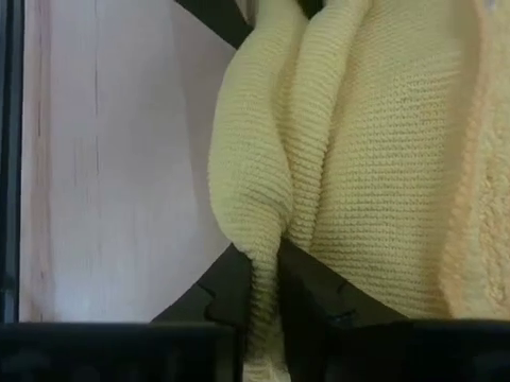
Prompt: Tell me the sideways offset of the yellow towel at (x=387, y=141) relative to the end effector. Use metres.
Response: 0.038 right

Prompt: wrist view, fingers at the yellow towel, up or down?
Response: up

Prompt: Along the approach direction, how far is the yellow towel past the fingertips? Use metres. Digits only.
Response: 0.006

